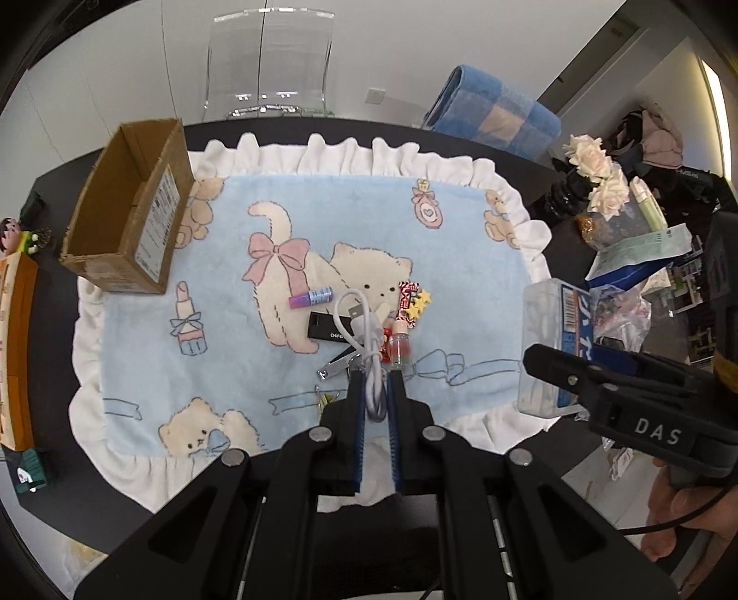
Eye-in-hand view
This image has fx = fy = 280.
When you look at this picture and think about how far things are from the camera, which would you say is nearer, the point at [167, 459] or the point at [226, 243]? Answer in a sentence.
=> The point at [167, 459] is nearer.
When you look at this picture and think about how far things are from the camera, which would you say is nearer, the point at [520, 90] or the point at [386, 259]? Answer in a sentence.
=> The point at [386, 259] is nearer.
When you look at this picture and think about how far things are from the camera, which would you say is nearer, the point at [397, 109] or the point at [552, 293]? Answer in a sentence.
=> The point at [552, 293] is nearer.
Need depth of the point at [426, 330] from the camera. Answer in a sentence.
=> It's 39.2 cm away.
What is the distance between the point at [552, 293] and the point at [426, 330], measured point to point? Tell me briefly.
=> Estimated: 25.5 cm.
